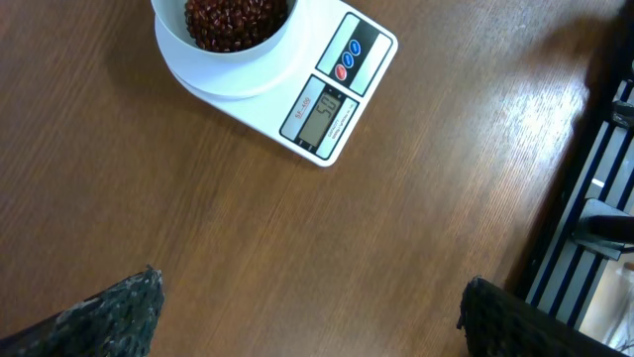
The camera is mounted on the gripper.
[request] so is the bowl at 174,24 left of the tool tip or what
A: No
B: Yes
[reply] B
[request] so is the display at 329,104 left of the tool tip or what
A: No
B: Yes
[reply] A
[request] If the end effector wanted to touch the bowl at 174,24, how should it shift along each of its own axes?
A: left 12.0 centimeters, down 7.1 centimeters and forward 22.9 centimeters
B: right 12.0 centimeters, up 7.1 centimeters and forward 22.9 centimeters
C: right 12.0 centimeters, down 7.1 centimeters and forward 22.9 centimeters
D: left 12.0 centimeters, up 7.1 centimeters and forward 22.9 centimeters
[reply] D
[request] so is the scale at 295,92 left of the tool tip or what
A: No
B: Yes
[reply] B
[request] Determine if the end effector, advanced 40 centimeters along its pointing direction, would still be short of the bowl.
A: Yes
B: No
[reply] B
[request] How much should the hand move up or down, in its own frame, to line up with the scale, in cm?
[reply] Up 1.0 centimeters.
